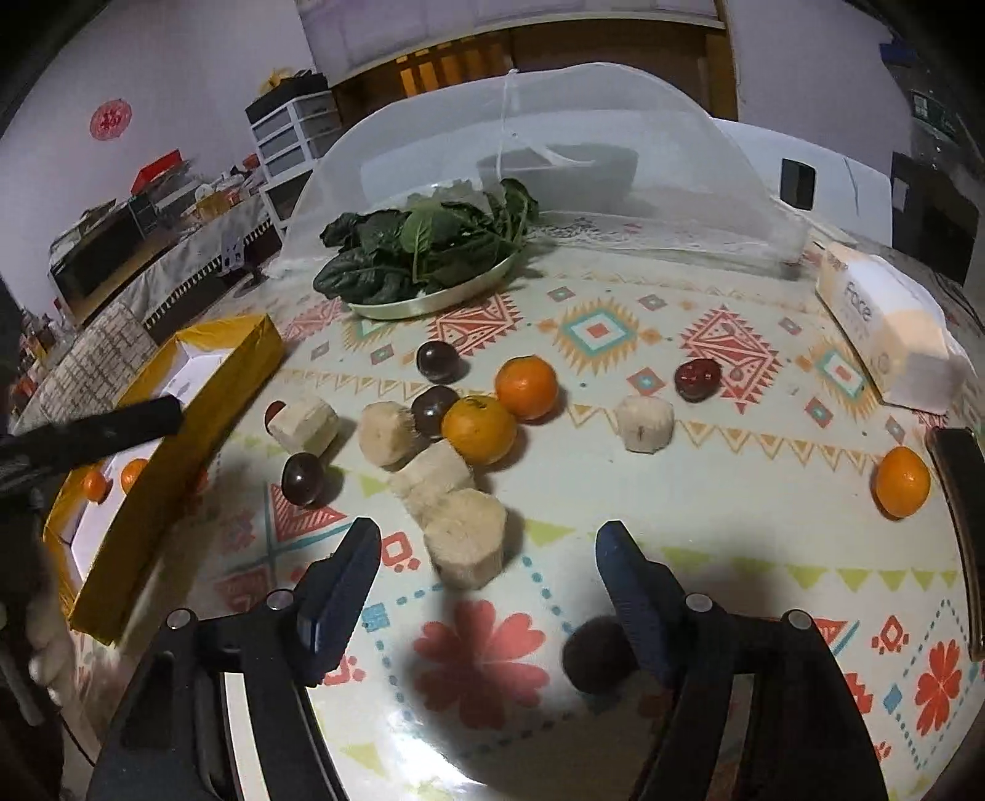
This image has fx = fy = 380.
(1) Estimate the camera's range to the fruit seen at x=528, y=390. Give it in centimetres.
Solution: 17.8 centimetres
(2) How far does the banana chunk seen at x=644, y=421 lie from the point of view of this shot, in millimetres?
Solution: 158 millimetres
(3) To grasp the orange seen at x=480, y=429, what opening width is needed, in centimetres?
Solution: 3.2 centimetres
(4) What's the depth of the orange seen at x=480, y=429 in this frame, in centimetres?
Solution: 16.2 centimetres
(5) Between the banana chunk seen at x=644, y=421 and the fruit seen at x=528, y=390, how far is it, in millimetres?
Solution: 56 millimetres
